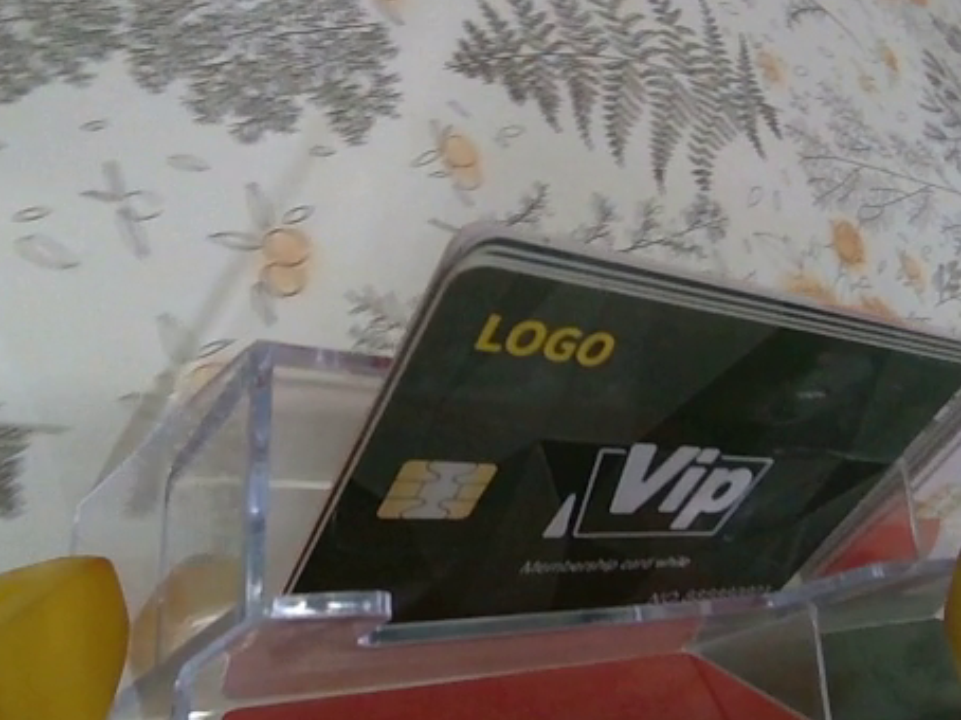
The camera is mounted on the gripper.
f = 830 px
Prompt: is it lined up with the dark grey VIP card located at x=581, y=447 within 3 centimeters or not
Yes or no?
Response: yes

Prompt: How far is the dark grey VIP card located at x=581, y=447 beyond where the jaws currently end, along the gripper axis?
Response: 0.6 centimeters

